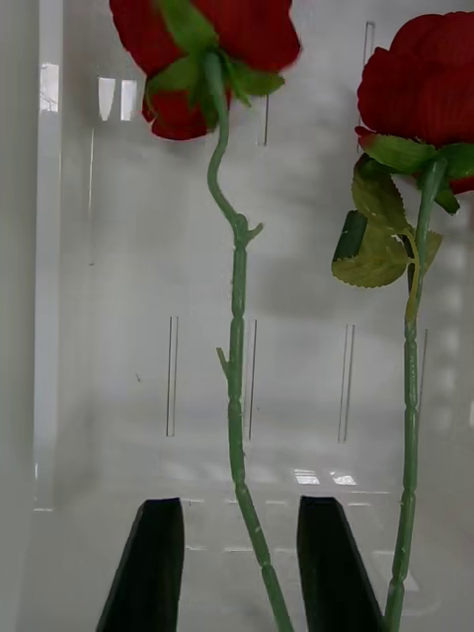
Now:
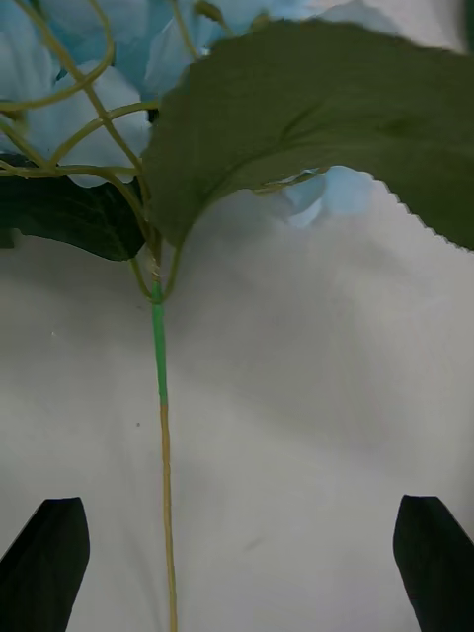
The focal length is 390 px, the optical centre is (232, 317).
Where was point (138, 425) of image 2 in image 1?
out of view
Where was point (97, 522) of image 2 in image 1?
out of view
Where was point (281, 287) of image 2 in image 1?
out of view
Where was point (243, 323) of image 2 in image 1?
out of view
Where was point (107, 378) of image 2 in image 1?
out of view
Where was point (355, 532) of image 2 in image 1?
out of view
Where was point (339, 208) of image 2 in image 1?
out of view
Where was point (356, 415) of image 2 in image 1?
out of view
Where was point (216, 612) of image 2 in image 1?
out of view
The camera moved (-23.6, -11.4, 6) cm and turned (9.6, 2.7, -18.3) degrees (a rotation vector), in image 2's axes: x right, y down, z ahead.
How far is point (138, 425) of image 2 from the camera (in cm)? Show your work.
Same point in image 1: out of view, so can't triangulate
Estimated depth ≈ 16.5 cm
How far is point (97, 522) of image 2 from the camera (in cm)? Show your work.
Same point in image 1: out of view, so can't triangulate
Estimated depth ≈ 16.1 cm
